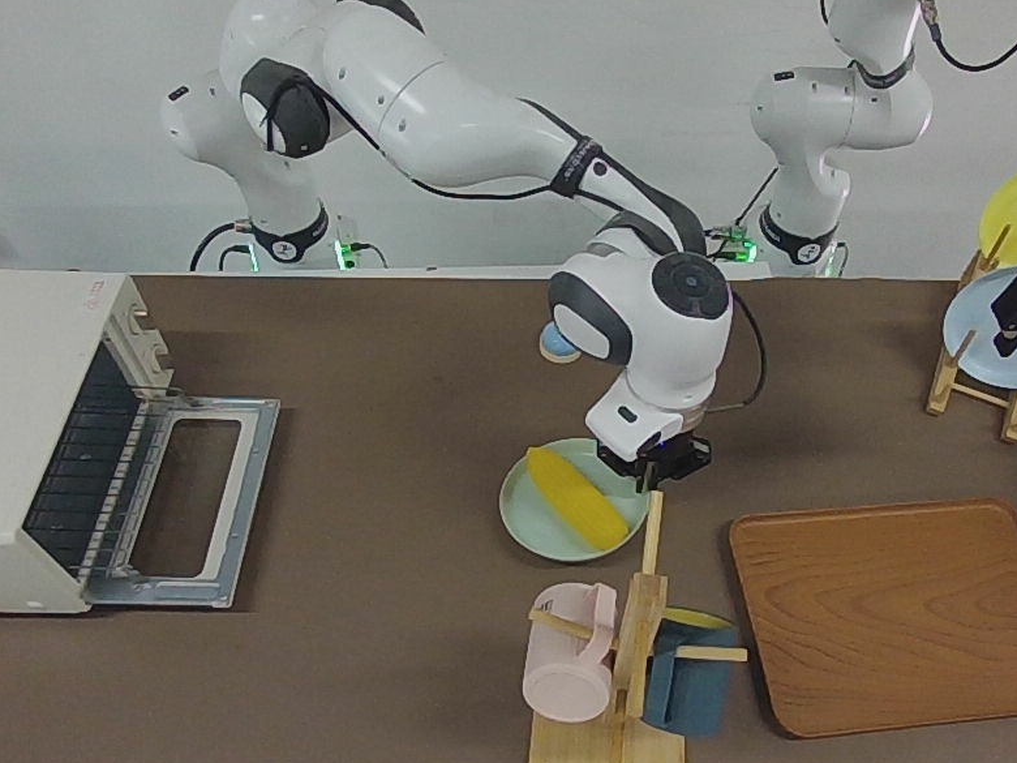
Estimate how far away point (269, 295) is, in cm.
121.8
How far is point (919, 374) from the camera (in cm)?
114.6
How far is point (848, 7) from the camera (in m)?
1.02
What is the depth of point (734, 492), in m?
1.03
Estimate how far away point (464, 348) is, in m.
1.16
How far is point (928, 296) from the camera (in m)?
1.23
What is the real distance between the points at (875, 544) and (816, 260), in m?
0.54
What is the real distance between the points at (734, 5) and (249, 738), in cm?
148.8
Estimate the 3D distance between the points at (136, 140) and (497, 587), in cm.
136.4
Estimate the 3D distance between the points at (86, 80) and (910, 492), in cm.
168.1
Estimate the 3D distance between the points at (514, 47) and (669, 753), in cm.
133.3
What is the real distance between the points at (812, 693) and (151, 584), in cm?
74.4
